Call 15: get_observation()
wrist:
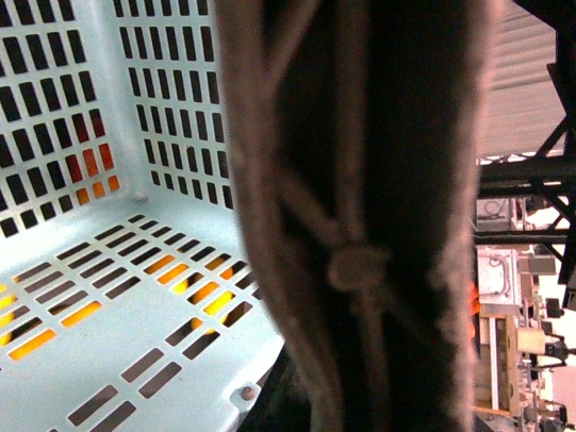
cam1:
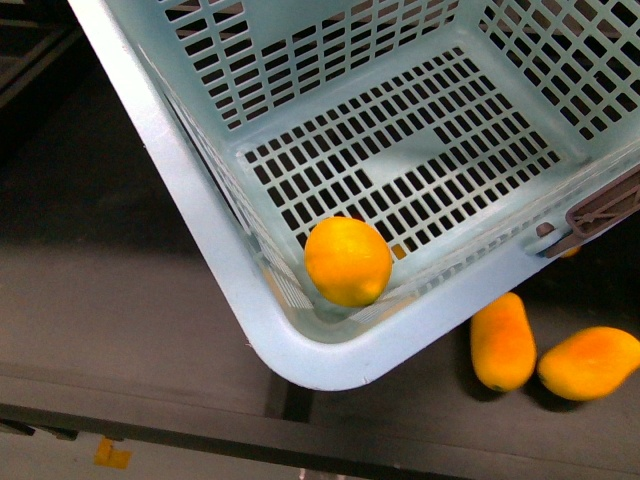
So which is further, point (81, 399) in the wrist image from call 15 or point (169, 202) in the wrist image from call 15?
Point (169, 202) in the wrist image from call 15.
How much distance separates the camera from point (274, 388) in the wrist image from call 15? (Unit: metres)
0.078 m.
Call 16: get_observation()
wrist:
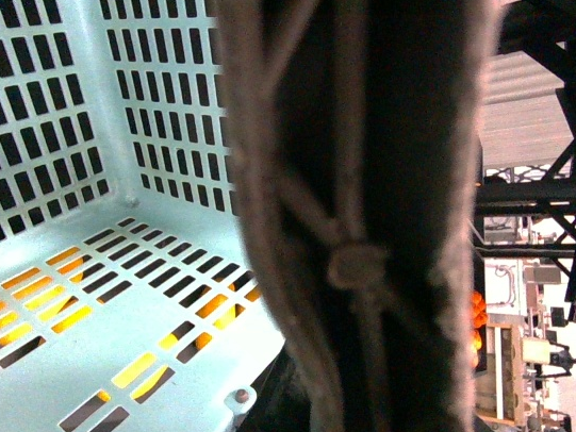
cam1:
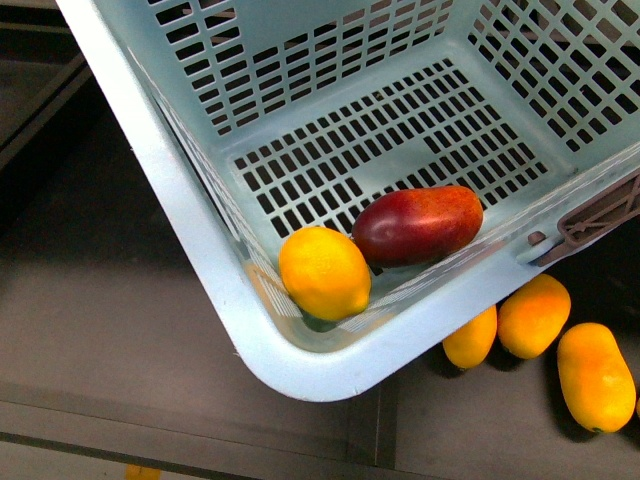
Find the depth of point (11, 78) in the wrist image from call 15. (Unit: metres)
0.264 m.
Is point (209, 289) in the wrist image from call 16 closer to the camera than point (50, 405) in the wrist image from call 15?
No.
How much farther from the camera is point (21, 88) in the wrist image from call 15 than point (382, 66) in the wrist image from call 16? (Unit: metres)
0.210 m.
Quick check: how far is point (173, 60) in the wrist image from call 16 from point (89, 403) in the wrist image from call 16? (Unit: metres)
0.212 m.
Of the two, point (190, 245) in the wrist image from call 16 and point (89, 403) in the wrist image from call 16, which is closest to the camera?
Point (89, 403) in the wrist image from call 16.
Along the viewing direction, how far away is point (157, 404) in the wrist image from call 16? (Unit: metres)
0.212 m.
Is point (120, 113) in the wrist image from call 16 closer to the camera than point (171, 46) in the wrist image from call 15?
No.
